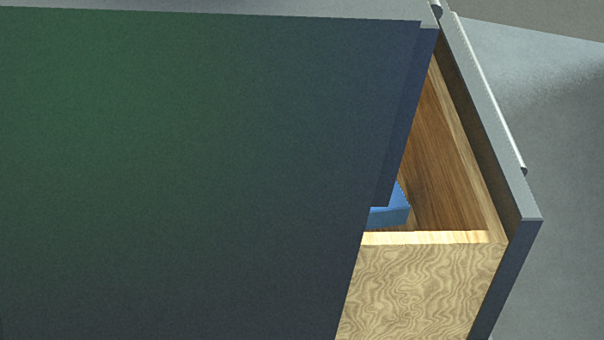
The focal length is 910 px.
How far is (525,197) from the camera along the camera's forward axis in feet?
1.469

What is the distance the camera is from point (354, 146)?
374 millimetres

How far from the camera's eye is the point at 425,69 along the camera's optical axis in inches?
14.25

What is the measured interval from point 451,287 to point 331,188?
0.378 ft

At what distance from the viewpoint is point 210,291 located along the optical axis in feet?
1.401

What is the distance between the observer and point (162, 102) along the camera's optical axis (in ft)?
1.129

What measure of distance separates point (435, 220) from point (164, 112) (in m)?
0.232

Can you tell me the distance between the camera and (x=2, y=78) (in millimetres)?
326

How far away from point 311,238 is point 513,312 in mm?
607

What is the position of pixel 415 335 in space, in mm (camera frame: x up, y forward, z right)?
(-90, 495, 62)

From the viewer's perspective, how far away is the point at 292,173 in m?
0.380

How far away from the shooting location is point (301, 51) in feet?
1.105

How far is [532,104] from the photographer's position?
48.68 inches

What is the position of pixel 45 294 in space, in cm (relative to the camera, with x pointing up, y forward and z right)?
(-5.6, 41.2, -11.6)

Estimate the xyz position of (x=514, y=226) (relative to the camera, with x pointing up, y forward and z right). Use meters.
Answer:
(-0.028, 0.444, 0.104)
